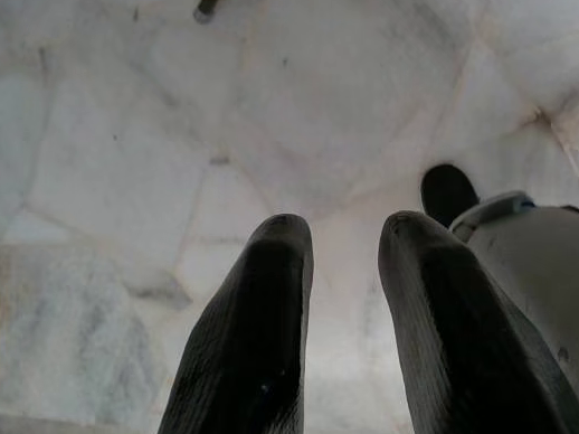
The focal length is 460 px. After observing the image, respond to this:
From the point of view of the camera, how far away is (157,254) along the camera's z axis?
2.564 feet

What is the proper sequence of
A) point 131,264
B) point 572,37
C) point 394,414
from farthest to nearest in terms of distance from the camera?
point 131,264 > point 394,414 > point 572,37

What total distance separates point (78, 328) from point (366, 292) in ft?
1.744

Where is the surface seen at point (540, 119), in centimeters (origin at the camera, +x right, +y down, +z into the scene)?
(33.9, -13.2, 58.7)

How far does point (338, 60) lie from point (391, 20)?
3.73 inches

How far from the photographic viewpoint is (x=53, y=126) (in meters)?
0.849

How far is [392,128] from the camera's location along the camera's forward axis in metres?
0.644

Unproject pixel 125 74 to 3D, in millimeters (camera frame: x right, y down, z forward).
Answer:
(-281, -245, 780)

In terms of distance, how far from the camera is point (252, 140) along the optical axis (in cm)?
70.9

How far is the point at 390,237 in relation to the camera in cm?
9.5

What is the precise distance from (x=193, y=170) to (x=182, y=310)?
234mm

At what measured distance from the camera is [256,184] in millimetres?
714

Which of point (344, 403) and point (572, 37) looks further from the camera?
point (344, 403)

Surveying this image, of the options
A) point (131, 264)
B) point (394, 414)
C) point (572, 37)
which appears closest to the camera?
point (572, 37)

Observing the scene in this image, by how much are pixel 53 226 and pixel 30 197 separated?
75mm

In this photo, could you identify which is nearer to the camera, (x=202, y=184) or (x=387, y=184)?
(x=387, y=184)

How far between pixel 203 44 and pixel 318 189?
298 mm

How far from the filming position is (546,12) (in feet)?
1.882

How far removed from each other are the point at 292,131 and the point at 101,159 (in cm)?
35.8

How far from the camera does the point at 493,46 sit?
1.954 feet

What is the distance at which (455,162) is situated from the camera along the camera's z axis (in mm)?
623

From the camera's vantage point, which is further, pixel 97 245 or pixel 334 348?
pixel 97 245

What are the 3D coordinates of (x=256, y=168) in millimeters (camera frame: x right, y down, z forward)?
(-51, -76, 711)
